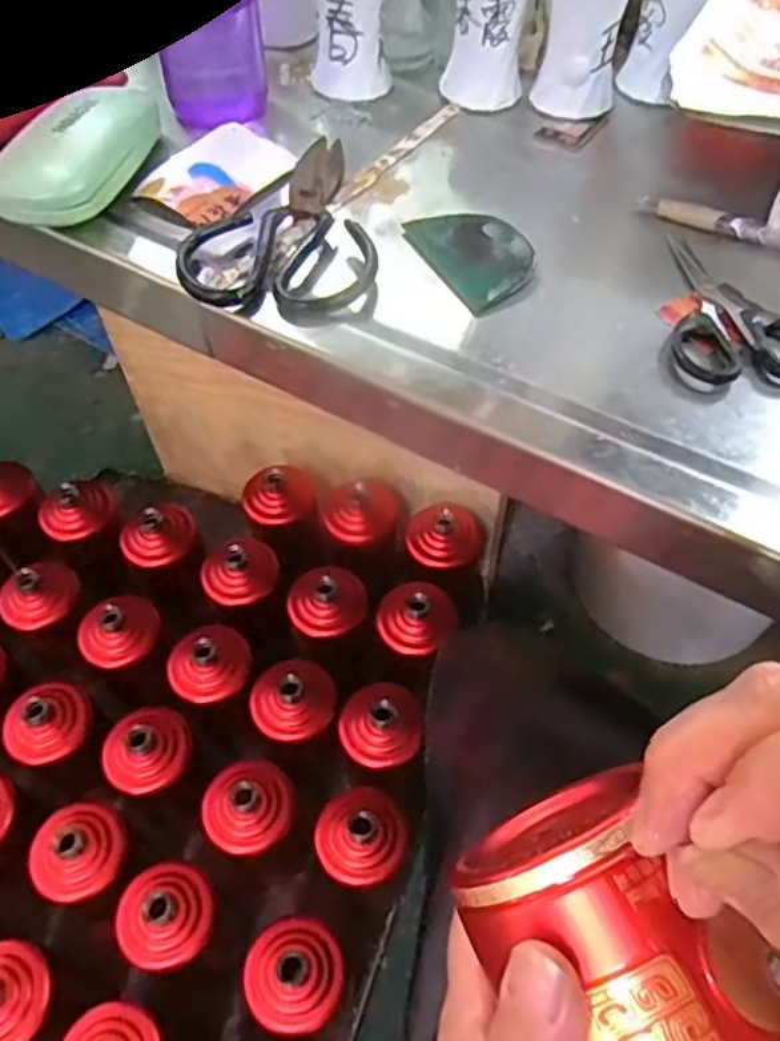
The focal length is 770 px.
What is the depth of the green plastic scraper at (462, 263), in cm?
45.2
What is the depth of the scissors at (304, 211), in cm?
46.5
